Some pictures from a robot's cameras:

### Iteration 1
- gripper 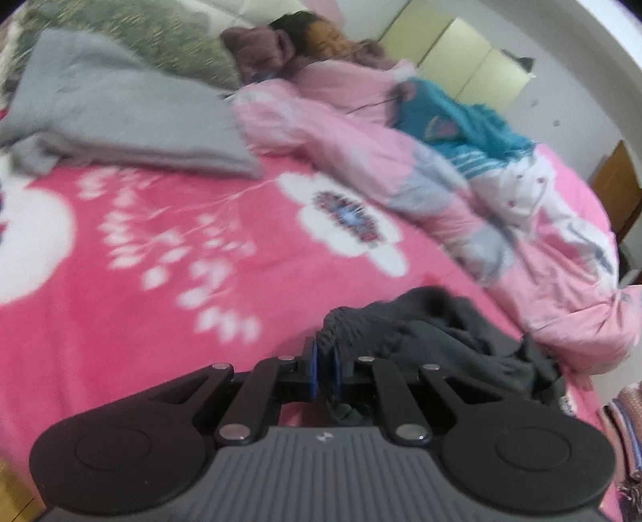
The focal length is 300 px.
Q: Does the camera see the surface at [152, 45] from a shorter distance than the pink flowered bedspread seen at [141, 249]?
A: No
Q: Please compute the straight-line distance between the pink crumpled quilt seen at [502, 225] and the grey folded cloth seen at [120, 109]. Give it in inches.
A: Approximately 32.9in
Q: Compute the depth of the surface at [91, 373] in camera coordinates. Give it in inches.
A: Approximately 3.9in

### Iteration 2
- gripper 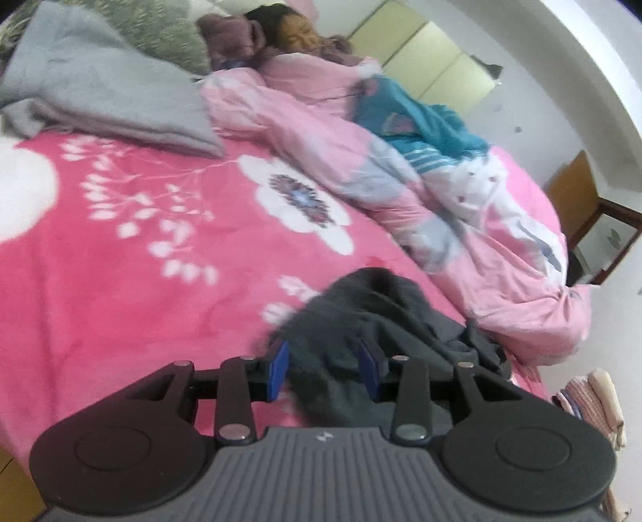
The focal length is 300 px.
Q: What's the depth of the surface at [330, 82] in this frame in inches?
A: Approximately 27.9in
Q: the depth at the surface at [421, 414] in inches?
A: Approximately 2.6in
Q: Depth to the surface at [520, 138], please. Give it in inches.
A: Approximately 79.1in
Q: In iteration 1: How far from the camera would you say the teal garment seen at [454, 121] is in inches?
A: Approximately 25.8in

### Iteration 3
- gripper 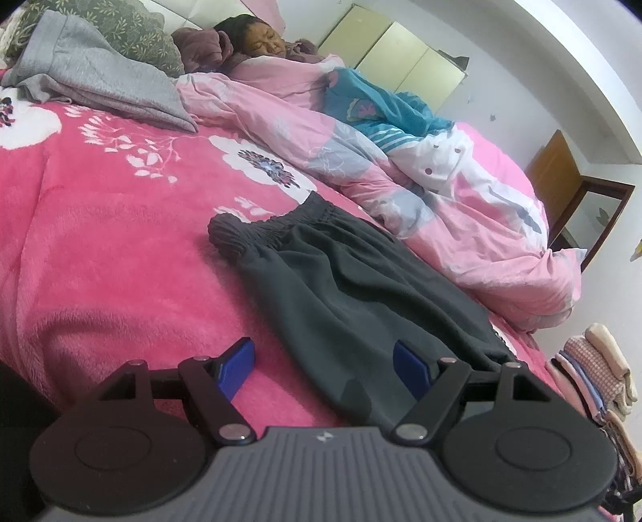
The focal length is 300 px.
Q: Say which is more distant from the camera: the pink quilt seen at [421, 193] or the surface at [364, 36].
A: The surface at [364, 36]

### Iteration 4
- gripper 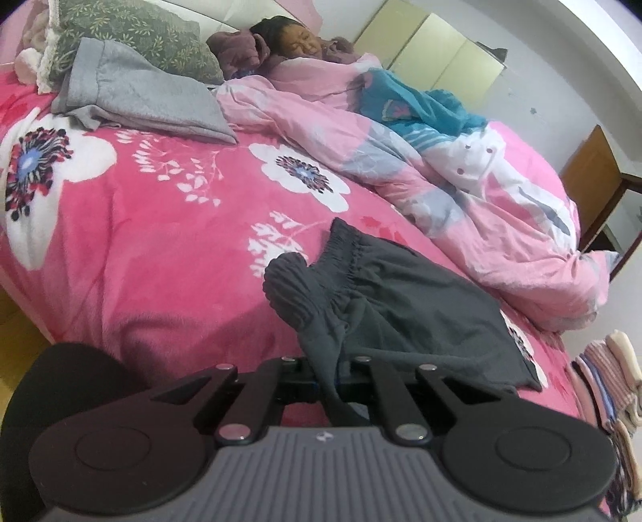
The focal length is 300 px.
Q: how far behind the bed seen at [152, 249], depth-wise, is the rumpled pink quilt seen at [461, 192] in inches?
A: Approximately 23.8in
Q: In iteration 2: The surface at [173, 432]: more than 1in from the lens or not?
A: Yes
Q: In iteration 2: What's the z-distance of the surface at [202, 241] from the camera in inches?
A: Approximately 8.9in
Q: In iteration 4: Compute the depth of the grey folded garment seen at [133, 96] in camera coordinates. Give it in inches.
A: Approximately 11.8in
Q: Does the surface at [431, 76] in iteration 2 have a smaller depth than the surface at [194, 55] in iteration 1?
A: No
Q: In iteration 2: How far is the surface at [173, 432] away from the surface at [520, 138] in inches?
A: Approximately 114.9in
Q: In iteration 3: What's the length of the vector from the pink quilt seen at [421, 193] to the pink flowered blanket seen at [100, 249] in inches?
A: Approximately 34.0in
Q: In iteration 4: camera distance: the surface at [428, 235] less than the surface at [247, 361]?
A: No
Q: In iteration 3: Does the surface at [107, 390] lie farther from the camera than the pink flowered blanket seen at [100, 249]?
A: No
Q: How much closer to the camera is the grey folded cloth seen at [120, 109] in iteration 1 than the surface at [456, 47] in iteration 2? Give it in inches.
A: 53.1in
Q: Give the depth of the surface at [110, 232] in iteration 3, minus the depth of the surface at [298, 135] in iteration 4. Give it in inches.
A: -18.9in
